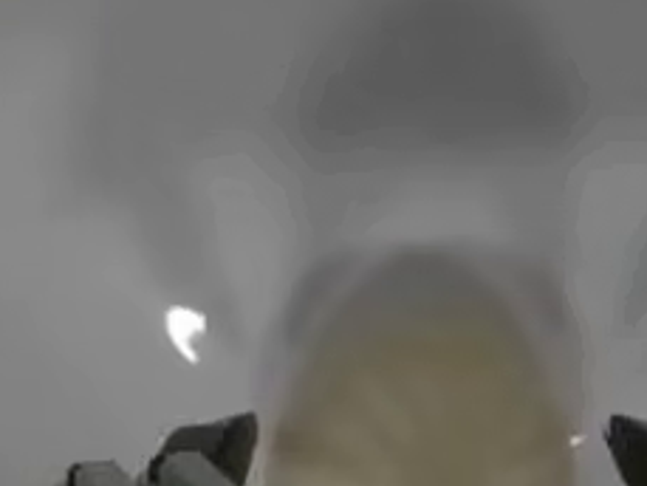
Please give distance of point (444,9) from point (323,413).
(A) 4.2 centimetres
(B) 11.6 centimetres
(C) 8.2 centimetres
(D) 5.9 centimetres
(B)
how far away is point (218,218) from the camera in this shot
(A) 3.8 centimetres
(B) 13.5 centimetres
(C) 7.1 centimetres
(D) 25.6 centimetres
(D)
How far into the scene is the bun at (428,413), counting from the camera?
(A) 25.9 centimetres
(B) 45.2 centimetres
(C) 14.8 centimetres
(A)
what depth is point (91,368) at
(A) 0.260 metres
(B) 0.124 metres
(A)
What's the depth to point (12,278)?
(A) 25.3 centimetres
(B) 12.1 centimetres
(A)
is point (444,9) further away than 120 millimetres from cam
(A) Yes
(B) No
(A)
